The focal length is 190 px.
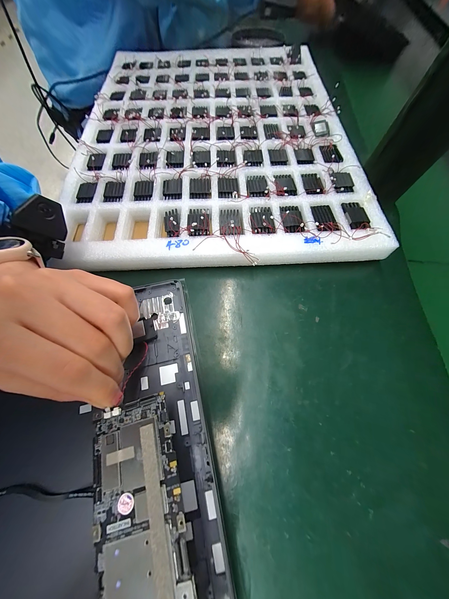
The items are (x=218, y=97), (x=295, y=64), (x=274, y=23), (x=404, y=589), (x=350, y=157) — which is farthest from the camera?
(x=274, y=23)

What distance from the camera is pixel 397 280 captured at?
0.22 meters

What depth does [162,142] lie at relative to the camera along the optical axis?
27.1 cm

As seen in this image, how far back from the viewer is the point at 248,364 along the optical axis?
185 millimetres

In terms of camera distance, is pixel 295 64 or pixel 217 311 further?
pixel 295 64

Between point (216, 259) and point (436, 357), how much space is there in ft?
0.77

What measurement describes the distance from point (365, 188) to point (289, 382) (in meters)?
0.24

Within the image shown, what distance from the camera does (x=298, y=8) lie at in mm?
406

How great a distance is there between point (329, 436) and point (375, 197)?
0.26 meters

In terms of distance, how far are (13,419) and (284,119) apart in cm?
47.4

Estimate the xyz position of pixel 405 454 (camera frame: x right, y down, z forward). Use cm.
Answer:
(14.7, 12.5, 15.7)

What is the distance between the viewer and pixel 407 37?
1.401ft

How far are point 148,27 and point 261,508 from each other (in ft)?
3.22

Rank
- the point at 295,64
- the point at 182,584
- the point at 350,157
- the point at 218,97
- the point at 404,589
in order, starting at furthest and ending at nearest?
1. the point at 295,64
2. the point at 218,97
3. the point at 350,157
4. the point at 404,589
5. the point at 182,584

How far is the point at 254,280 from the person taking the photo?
21.8 centimetres

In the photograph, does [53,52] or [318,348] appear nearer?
[318,348]

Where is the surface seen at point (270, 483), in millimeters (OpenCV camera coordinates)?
(35, 143, 150)

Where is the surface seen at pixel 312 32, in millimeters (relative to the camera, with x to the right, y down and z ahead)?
(200, -608, 441)

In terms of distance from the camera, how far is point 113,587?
84 mm

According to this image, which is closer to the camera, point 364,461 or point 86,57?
point 364,461

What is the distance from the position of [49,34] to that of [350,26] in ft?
2.15

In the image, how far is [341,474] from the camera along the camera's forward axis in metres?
0.15

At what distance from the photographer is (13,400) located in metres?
0.15
